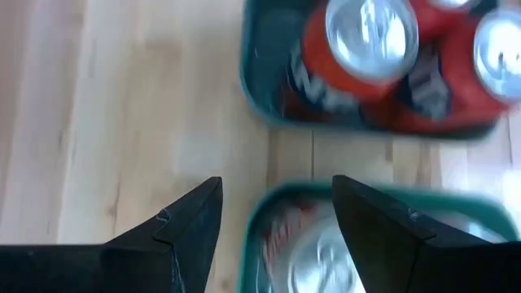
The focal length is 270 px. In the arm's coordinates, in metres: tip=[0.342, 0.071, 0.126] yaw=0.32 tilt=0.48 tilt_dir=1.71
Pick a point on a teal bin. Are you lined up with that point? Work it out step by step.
Teal bin: pixel (260, 216)
Where the gripper would land: (257, 182)
Error right in the image ≈ -0.003 m
Error up in the image ≈ -0.020 m
Image right, in the arm's axes = (cos(yaw), sin(yaw)) = (cos(0.32), sin(0.32)) = (0.949, 0.315)
Image up, in the arm's axes = (-sin(yaw), cos(yaw)) = (-0.315, 0.949)
Move = error right * image right + error up * image up = -0.003 * (0.949, 0.315) + (-0.020) * (-0.315, 0.949) = (0.003, -0.020) m
New position = tip + move = (0.342, 0.071) + (0.003, -0.020) = (0.345, 0.051) m
Length of the move = sqrt(0.003^2 + (-0.020)^2) = 0.02022 m
Lined up (within 0.02 m)? 0.02022 >= 0.02, so no
